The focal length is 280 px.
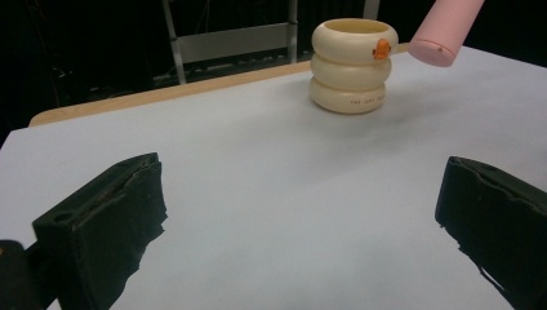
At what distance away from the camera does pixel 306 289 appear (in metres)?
0.178

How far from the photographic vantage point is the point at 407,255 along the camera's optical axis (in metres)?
0.197

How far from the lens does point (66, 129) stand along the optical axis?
1.118 ft

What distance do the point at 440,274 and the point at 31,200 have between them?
0.331 m

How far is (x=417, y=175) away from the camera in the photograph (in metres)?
0.265

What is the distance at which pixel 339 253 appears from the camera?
19.9cm

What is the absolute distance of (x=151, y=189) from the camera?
0.260ft

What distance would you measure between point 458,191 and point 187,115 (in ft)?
1.089

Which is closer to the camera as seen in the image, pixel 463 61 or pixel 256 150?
pixel 256 150

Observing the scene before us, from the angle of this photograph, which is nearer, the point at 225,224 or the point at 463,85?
the point at 225,224

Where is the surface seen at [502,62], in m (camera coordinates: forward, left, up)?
(0.510, -0.424, 0.170)

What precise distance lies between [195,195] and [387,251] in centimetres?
16.1

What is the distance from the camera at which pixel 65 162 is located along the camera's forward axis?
0.944 ft

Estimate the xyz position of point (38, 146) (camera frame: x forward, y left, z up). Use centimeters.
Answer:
(31.2, 26.4, 0.9)

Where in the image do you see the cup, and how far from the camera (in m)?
[351,63], 0.319 m

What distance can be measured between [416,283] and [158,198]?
175mm

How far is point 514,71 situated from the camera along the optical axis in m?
0.474

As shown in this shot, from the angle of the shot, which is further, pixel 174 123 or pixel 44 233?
pixel 174 123
